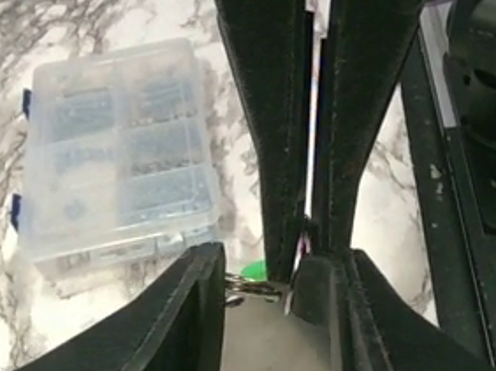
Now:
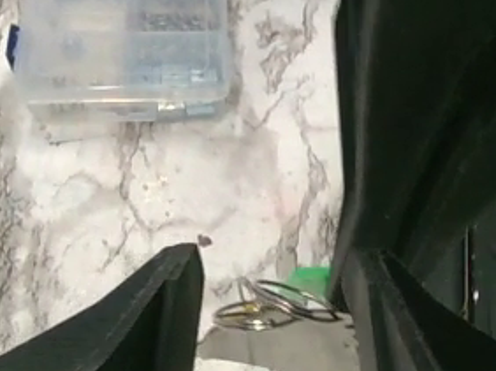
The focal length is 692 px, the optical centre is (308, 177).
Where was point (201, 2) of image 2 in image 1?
[185, 145]
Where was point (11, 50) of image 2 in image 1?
[15, 216]
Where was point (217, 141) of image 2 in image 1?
hidden
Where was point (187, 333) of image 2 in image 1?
on the gripper
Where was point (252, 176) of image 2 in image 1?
hidden
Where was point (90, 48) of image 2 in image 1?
[88, 202]
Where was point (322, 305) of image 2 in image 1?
moved
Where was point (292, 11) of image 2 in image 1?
hidden
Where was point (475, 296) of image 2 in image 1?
out of view
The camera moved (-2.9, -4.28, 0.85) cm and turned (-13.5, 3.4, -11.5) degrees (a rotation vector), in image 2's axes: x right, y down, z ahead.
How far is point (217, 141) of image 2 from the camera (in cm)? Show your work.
Same point in image 1: hidden, so can't triangulate
Depth by eye ≈ 46.8 cm
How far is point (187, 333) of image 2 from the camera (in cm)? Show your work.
Same point in image 1: it moves with the camera, so can't triangulate
Depth by eye ≈ 14.2 cm
